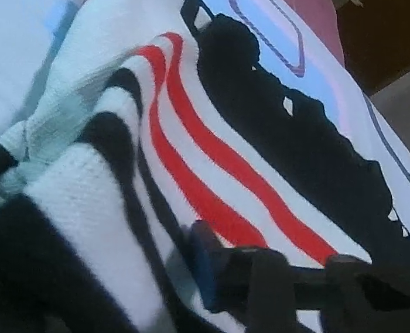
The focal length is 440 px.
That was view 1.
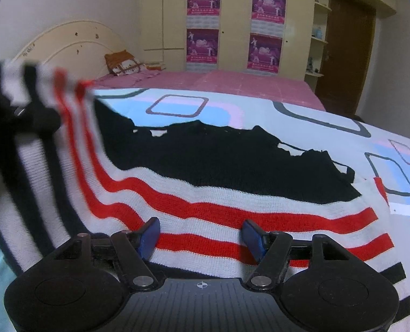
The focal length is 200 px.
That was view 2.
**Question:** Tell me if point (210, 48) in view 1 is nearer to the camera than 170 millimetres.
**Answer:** nope

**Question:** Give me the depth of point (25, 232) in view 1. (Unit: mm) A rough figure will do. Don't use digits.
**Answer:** eighty-seven millimetres

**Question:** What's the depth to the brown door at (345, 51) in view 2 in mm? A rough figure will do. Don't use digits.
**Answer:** two thousand five millimetres

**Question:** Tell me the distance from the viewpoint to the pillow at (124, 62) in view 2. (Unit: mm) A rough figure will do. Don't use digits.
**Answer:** one thousand six hundred fifty-nine millimetres

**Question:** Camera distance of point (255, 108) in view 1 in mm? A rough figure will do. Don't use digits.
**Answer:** two hundred sixty-five millimetres

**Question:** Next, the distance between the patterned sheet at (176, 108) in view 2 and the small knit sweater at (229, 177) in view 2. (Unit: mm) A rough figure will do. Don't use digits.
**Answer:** two hundred thirty-two millimetres

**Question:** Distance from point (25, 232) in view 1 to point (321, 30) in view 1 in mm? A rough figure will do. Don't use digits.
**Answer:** one thousand five hundred eighty-nine millimetres

